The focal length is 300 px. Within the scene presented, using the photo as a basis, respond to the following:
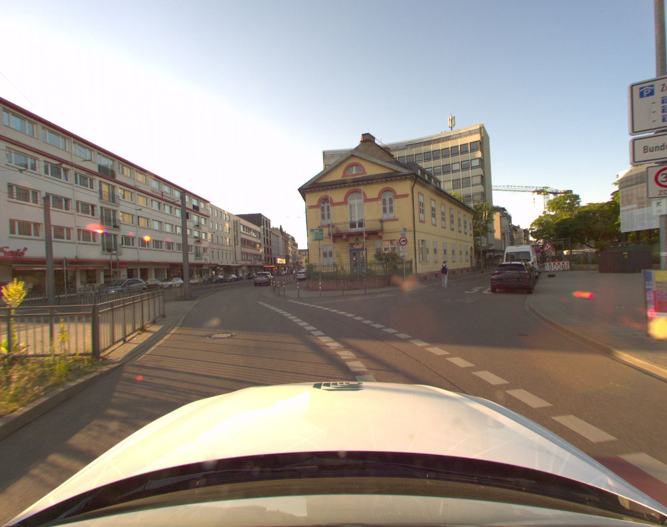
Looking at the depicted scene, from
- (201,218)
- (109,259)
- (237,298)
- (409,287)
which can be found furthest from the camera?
(201,218)

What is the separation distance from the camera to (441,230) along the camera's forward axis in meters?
32.2

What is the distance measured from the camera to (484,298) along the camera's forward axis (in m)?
12.1

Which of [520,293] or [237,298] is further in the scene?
[237,298]

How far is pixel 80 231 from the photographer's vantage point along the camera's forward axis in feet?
101

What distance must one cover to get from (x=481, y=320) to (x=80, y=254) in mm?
36770

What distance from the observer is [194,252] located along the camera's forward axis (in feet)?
179

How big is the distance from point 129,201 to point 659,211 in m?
56.0

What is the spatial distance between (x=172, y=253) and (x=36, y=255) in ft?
68.4

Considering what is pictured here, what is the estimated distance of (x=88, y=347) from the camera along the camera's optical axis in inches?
205

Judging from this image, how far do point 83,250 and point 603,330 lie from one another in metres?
39.4

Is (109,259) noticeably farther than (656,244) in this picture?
Yes

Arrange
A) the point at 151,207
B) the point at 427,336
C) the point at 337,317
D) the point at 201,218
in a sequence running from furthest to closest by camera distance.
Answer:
the point at 201,218
the point at 151,207
the point at 337,317
the point at 427,336

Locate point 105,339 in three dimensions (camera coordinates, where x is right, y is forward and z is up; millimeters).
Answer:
(-4955, 6597, -1639)

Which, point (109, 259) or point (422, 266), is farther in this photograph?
point (109, 259)

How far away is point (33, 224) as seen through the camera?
26265 millimetres

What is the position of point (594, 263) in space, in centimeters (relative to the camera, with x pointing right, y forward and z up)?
(2619, 3034, 1)

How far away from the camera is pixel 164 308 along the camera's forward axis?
10.6 metres

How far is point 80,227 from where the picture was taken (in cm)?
3052

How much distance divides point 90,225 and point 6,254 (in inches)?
410

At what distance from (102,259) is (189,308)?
27824mm

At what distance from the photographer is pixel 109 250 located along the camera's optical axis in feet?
112

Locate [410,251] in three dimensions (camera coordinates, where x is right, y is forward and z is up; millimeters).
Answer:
(6472, 25433, 971)
